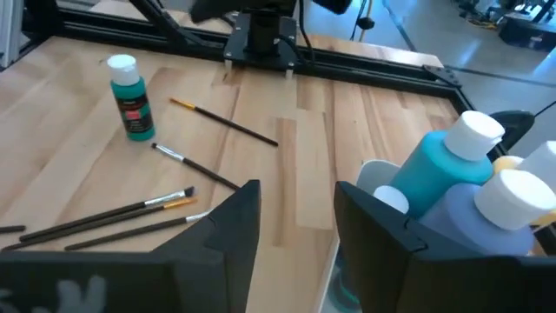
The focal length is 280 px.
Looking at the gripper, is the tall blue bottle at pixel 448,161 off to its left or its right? right
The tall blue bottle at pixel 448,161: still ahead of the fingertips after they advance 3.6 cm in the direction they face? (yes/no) yes
